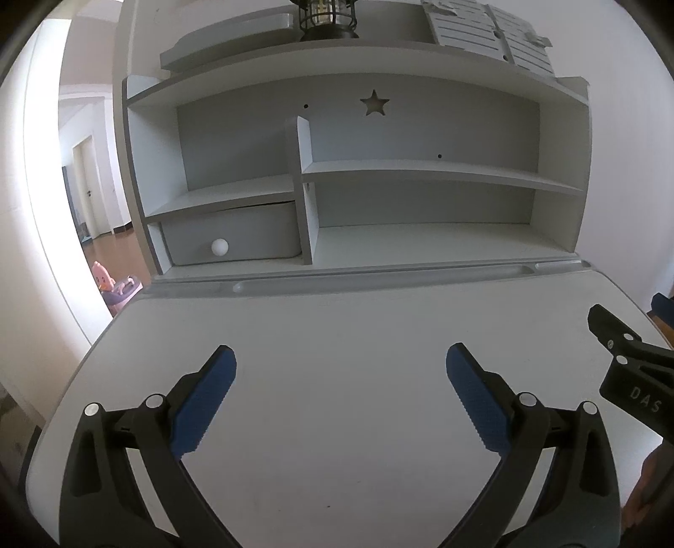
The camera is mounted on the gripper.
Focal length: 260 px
How much distance lies between the pencil groove at pixel (379, 278) and the grey hutch at pixel (421, 177), point to point in inches? No need to be exact. Say it as you would aloud. -> five inches
Say which is more distant from the camera: the pencil groove at pixel (379, 278) or the spot at pixel (449, 147). -> the spot at pixel (449, 147)
Who is nearer to the camera, the grey hutch at pixel (421, 177) or the spot at pixel (292, 401)? -> the spot at pixel (292, 401)
Which is nearest the camera out of the spot at pixel (400, 454) and the spot at pixel (392, 270)? -> the spot at pixel (400, 454)
i need the depth for the spot at pixel (473, 305)
Measure in inches. No need to be exact. Say it as you would aloud. -> ten inches
